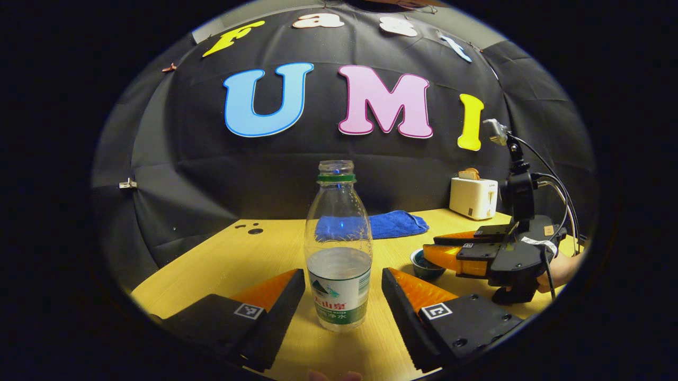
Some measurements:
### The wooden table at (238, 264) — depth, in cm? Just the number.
30.9

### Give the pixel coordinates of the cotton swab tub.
cotton swab tub not found

